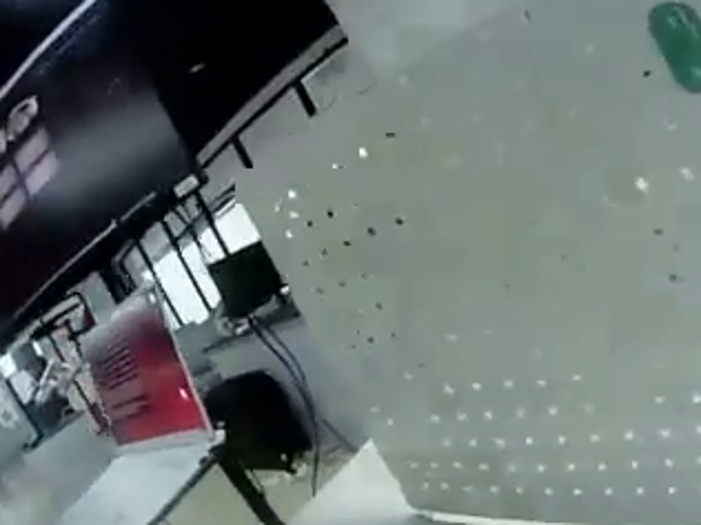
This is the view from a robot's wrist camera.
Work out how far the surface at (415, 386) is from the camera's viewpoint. 361 millimetres
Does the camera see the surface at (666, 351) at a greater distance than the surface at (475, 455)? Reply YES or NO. NO
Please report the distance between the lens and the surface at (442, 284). 309 millimetres
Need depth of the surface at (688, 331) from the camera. 211 millimetres
